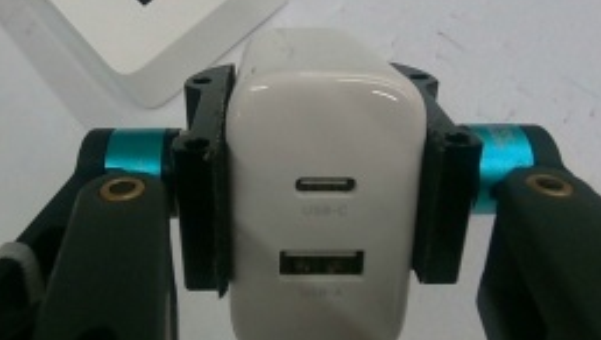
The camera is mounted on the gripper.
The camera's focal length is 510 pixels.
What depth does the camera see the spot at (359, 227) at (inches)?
about 3.6 inches
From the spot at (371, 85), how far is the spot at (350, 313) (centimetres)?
about 4.4 centimetres
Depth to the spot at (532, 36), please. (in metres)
about 0.211 metres
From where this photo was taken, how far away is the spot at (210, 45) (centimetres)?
about 20.4 centimetres
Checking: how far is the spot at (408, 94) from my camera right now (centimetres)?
about 8.5 centimetres
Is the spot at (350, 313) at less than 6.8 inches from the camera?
yep
